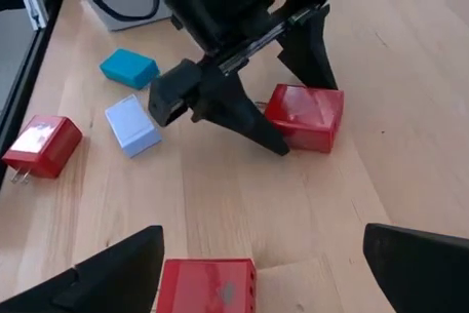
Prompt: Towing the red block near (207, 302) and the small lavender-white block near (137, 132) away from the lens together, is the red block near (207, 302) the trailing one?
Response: Yes.

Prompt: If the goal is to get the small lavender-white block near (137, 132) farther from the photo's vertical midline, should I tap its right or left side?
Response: Right.

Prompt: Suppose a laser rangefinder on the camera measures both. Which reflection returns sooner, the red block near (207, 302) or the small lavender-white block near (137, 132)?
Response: The red block.

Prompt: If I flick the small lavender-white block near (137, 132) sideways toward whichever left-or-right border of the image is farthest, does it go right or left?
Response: Right.

